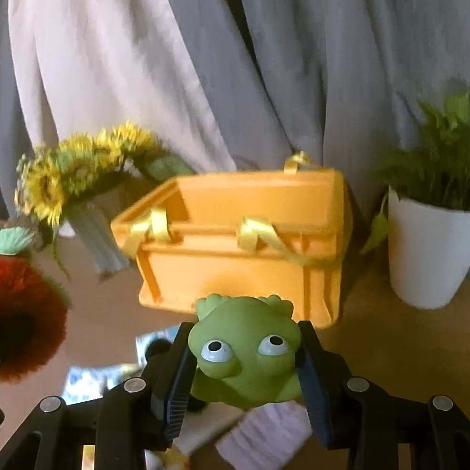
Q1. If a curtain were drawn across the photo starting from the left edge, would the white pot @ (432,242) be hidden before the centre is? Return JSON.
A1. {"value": "no"}

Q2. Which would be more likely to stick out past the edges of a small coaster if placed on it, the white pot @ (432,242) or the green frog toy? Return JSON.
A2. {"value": "the white pot"}

